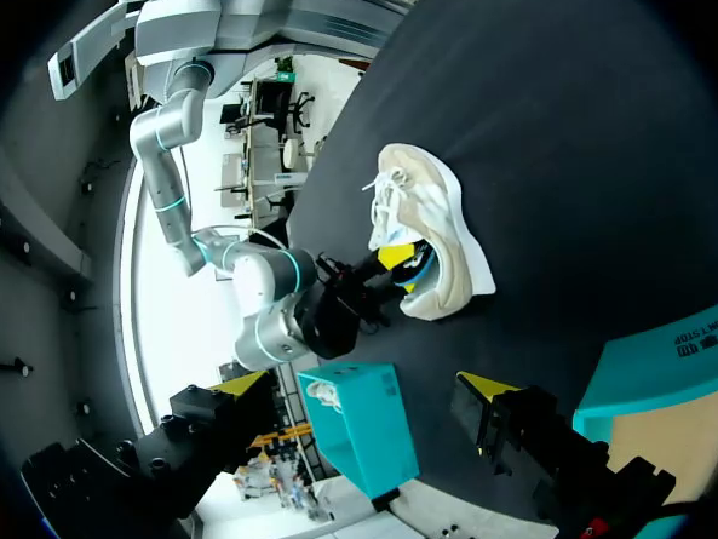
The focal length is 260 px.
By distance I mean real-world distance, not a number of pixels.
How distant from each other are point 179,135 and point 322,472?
3.821m

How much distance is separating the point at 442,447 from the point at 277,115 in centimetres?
376.5

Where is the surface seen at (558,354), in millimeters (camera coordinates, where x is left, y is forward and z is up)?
(-231, 217, -95)

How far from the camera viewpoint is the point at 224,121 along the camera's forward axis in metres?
3.596

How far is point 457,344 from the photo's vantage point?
36.4 cm

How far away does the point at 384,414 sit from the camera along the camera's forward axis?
1.551 feet

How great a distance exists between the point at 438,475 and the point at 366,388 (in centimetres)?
26.6

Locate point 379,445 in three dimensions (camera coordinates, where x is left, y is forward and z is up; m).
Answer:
(-0.042, 0.443, -0.366)

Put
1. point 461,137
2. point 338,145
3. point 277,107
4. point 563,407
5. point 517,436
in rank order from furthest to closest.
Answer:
1. point 277,107
2. point 338,145
3. point 461,137
4. point 563,407
5. point 517,436

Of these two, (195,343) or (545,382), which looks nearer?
(545,382)

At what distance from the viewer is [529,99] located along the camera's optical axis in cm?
20.5

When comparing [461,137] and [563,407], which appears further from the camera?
[461,137]

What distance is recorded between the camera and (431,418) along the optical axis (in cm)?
42.0

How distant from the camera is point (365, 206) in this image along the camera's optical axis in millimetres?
560

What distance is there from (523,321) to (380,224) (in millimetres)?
229

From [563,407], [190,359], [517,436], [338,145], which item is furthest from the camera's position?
[190,359]

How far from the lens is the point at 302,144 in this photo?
3346 millimetres

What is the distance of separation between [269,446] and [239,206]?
320.6 centimetres

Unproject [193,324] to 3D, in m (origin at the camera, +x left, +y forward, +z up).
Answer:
(2.078, 2.663, -0.657)

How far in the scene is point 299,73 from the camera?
3.520m

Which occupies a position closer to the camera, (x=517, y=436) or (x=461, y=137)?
(x=517, y=436)

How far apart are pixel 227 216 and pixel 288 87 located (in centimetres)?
282.5

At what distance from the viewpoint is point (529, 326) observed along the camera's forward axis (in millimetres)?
255
